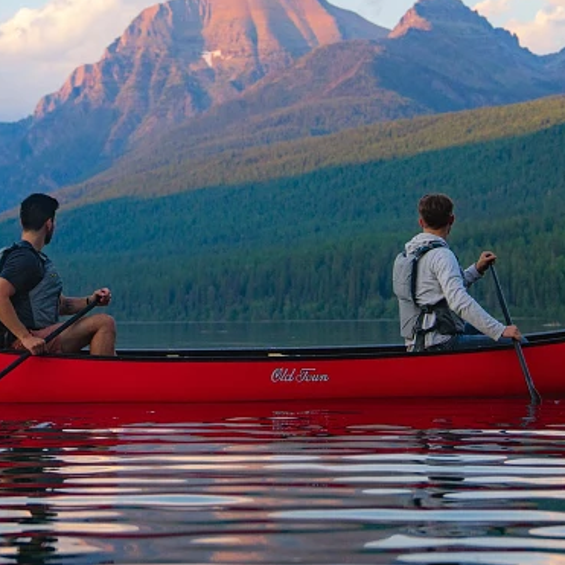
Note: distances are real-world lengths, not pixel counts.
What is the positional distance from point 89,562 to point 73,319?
10.0 meters

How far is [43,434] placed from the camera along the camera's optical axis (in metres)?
13.8

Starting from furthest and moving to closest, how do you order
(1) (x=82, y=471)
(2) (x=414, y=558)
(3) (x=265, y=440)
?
(3) (x=265, y=440) → (1) (x=82, y=471) → (2) (x=414, y=558)

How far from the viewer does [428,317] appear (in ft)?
54.3

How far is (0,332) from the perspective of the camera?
16776mm

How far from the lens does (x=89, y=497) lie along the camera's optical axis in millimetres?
9194

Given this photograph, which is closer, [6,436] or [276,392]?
[6,436]

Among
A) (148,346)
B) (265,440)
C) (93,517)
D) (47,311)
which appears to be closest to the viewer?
(93,517)

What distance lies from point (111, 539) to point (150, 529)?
1.30ft

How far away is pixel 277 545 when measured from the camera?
7132 millimetres

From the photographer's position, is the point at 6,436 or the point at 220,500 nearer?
the point at 220,500

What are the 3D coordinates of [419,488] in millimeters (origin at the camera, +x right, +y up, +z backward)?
(942, -1413, -9473)

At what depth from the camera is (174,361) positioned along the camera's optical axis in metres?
16.7

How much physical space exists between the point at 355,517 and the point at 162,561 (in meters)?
1.72

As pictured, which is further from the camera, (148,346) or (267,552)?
(148,346)

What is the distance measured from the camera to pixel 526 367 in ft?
53.5

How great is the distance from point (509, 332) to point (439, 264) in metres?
1.19

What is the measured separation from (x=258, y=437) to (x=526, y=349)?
16.0ft

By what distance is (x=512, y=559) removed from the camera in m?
6.72

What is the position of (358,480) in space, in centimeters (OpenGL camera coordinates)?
(54, -142, -986)

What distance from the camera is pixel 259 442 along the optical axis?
1266 centimetres

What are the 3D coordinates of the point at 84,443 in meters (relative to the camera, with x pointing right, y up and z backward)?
(-1.85, -1.51, -12.88)

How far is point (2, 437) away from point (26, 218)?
280cm
